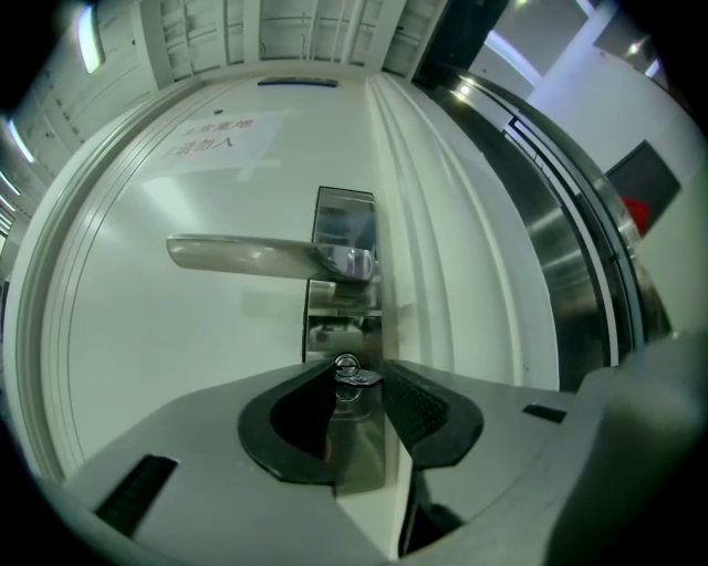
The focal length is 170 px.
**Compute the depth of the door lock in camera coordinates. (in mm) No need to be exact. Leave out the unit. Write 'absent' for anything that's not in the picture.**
135

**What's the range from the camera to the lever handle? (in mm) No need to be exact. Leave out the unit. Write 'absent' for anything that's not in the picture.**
85

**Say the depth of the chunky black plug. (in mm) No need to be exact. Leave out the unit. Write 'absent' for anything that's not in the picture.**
absent

